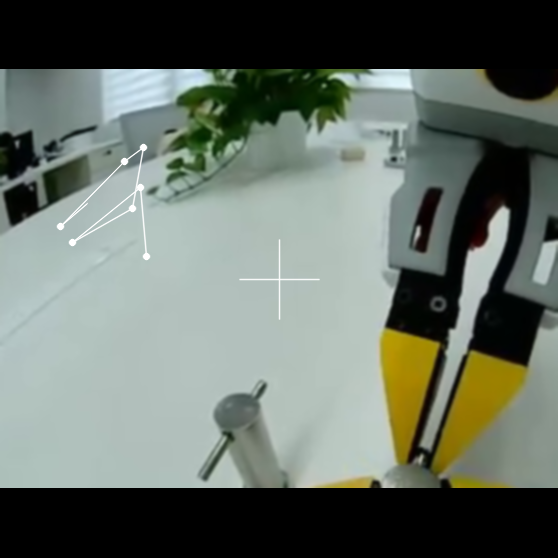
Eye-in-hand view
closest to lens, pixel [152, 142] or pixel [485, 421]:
Pixel [485, 421]
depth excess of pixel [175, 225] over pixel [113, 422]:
33.1 centimeters
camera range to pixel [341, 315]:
30.0 centimeters
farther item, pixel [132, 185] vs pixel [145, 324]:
Pixel [132, 185]
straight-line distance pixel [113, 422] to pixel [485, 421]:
22.8 centimeters
